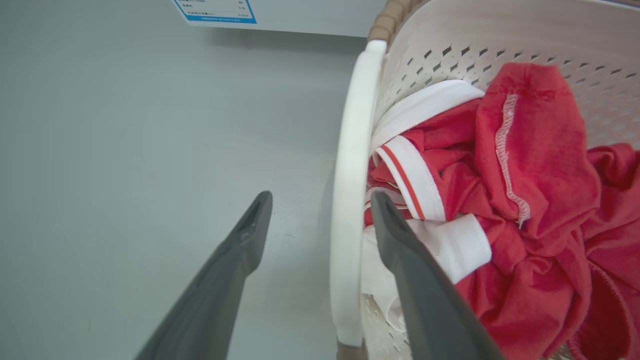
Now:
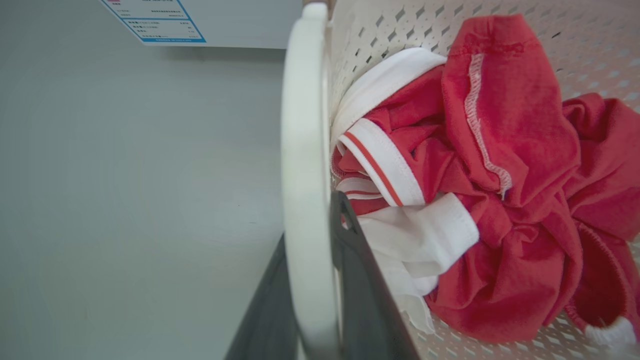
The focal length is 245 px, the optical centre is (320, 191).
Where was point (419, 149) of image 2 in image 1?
[447, 170]
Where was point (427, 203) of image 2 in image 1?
[447, 220]
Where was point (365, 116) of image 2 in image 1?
[402, 134]
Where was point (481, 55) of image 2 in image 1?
[515, 95]
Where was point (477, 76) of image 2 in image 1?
[510, 114]
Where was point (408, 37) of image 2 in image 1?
[451, 70]
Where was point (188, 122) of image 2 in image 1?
[249, 119]
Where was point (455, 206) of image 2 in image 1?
[473, 226]
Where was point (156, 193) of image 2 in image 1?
[212, 175]
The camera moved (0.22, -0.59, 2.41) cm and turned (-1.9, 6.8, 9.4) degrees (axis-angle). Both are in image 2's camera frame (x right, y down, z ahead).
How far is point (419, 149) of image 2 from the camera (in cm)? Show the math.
Match in image 1: (447, 170)
Lens distortion: small
With the camera's turn undone = (447, 170) rotated by (1.9, -6.8, -9.4) degrees = (407, 146)
Parallax in x = 407 - 419 = -12 px
Pixels from centre = 407 - 320 = 87 px
Depth = (focal length · move right - pixels from centre · move ahead) / parallax = (245 · 0.22 - 87 · 2.41) / (-12) = (53.9 - 209.67) / (-12) = -155.77 / (-12) = 13.0 cm
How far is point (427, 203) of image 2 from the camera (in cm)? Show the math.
Match in image 1: (447, 220)
Lens distortion: small
With the camera's turn undone = (447, 220) rotated by (1.9, -6.8, -9.4) degrees = (414, 193)
Parallax in x = 414 - 427 = -13 px
Pixels from centre = 414 - 320 = 94 px
Depth = (focal length · move right - pixels from centre · move ahead) / parallax = (245 · 0.22 - 94 · 2.41) / (-13) = (53.9 - 226.54) / (-13) = -172.64 / (-13) = 13.3 cm
